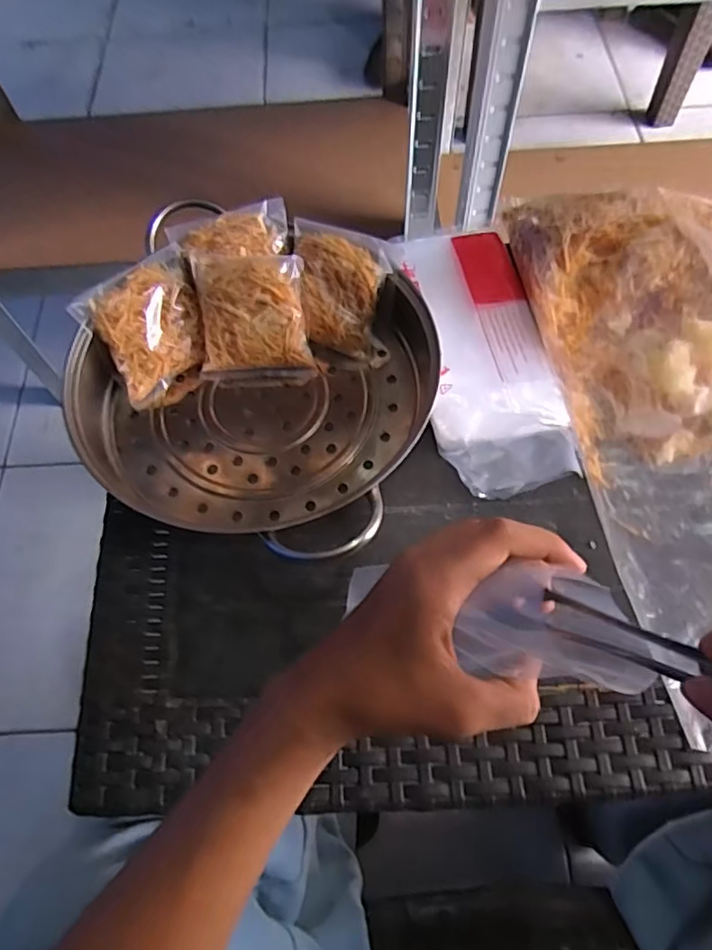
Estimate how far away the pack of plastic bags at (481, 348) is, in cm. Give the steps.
Edge pixels: (445, 234), (516, 496)
Actual size ≈ 20.8 cm
Apparent size = √((516 − 445)² + (496 − 234)²) = 271 px
Focal length ≈ 600 px
Distance from the camera = focal length × actual size ÷ apparent size = 600 × 20.8 ÷ 271 = 46.1 cm
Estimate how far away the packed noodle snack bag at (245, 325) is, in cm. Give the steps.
Edge pixels: (190, 256), (315, 372)
Actual size ≈ 13.4 cm
Apparent size = √((315 − 190)² + (372 − 256)²) = 171 px
Distance from the camera = focal length × actual size ÷ apparent size = 600 × 13.4 ÷ 171 = 47.0 cm
